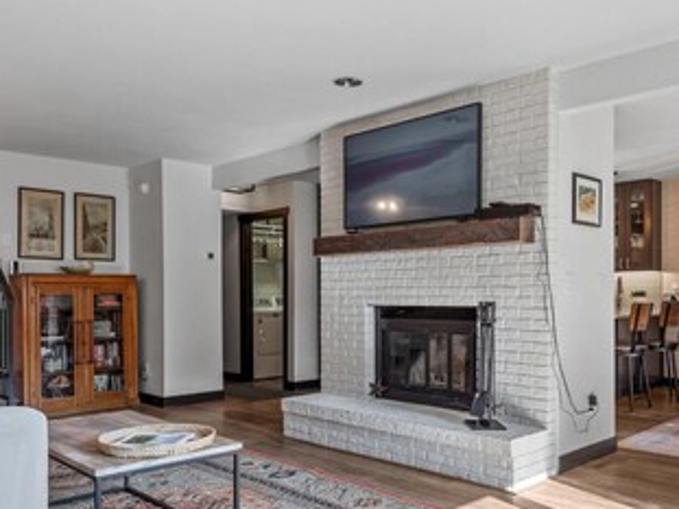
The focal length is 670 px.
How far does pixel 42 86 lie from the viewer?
4.32m

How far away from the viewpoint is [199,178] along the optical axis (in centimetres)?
680

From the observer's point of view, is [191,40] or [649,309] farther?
[649,309]

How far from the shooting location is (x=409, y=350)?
4666 mm

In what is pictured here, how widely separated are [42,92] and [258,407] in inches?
127

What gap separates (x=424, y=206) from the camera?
14.7 ft

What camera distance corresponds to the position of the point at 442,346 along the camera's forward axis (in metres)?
4.42

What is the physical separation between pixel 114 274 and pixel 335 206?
2.65m

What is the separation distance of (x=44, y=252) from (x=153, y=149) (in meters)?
1.44

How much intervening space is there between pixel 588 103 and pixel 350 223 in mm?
1898

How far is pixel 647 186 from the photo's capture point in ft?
24.2

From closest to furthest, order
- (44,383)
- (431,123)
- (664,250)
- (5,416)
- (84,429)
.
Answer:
(5,416), (84,429), (431,123), (44,383), (664,250)

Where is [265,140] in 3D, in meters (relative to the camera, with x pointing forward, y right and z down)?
(5.81, -0.62, -0.95)

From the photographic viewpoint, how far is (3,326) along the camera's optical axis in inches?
233

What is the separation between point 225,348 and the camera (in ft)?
27.3

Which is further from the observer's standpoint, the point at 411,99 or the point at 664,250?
the point at 664,250

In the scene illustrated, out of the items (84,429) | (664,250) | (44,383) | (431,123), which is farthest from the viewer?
(664,250)

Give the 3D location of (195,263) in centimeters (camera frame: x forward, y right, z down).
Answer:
(672, -141, 10)

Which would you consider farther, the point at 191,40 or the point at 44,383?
the point at 44,383

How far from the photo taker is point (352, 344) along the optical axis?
4.99 m

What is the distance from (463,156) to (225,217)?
4.54 m

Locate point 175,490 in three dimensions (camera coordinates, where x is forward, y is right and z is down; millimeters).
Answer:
(3569, -869, 1262)

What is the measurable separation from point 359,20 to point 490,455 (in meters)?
2.36
